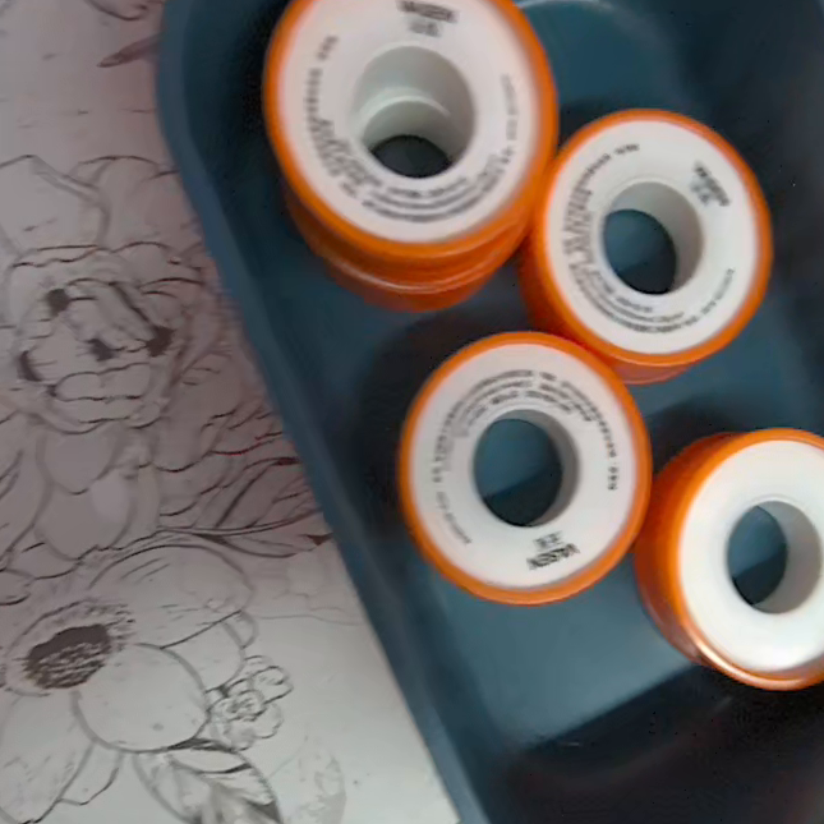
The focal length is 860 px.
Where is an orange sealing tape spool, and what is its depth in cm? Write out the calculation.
Position in the image: (786, 638)
Opposite edges: (731, 676), (805, 433)
Apparent size = sqrt((805 - 731)**2 + (676 - 433)**2) = 254 px
Real size ~ 6.9 cm
Depth = focal length * real size / apparent size = 860 * 6.9 / 254 = 23.4 cm
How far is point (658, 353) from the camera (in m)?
0.243
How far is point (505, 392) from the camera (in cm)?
23.8
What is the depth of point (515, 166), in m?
0.219
